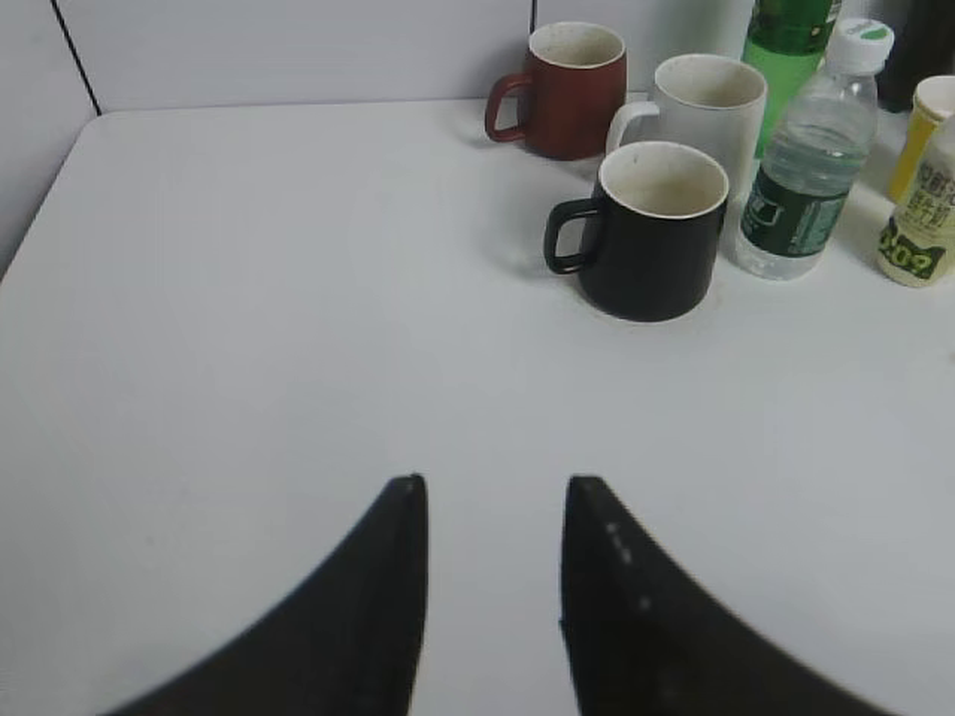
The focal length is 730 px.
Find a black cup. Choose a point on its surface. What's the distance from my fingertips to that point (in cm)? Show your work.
Where the fingertips would meet: at (494, 549), depth ≈ 12.0 cm
Black cup: at (624, 269), depth ≈ 46.0 cm
Ahead = object depth - fingertip depth = 46.0 - 12.0 = 34.0 cm
Right of the fingertips ≈ 8.9 cm
Down from the fingertips ≈ -7.5 cm
Total distance = √(ahead² + right² + down²) = √(34.0² + 8.9² + (-7.5)²) = 35.9 cm
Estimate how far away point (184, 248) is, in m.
0.536
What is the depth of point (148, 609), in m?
0.352
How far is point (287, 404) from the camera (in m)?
0.437
